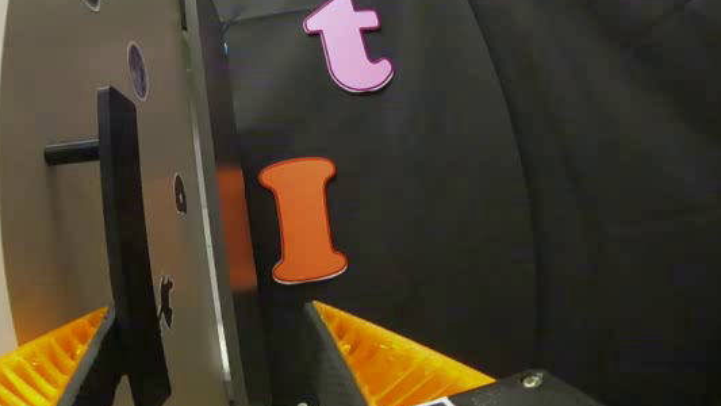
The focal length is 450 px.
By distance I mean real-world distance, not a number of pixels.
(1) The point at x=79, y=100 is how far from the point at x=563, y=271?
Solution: 1.022 m
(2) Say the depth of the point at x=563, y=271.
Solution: 0.941 m
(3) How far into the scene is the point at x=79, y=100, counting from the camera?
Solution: 0.162 m
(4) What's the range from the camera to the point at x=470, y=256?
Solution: 0.974 m
